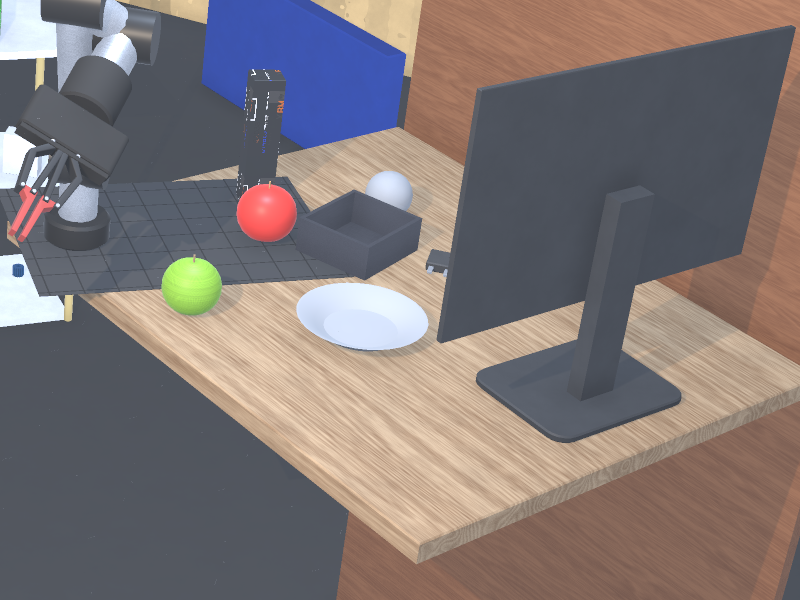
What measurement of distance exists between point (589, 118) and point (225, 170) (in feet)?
2.599

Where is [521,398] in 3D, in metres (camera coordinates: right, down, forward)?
(0.146, 0.119, 2.393)

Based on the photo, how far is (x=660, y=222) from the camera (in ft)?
7.827

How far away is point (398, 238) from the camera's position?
2655mm

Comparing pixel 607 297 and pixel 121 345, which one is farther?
pixel 121 345

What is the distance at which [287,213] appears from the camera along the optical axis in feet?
8.672

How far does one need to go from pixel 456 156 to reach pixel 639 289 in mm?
447

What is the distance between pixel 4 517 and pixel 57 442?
0.880 feet

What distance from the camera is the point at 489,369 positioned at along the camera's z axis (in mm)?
2443

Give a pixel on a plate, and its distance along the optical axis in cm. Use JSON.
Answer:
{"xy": [362, 316], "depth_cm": 252.9}

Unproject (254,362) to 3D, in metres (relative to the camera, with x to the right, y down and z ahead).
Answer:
(-0.176, 0.076, 2.405)

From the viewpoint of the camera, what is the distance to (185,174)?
4973 millimetres

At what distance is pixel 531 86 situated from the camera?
2126 mm

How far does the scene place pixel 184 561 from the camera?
141.61 inches

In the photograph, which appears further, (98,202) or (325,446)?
(98,202)

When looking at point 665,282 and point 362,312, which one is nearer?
point 362,312

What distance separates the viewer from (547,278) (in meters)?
2.297

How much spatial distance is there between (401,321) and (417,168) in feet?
1.569

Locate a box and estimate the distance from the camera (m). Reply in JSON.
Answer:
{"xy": [261, 129], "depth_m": 2.710}
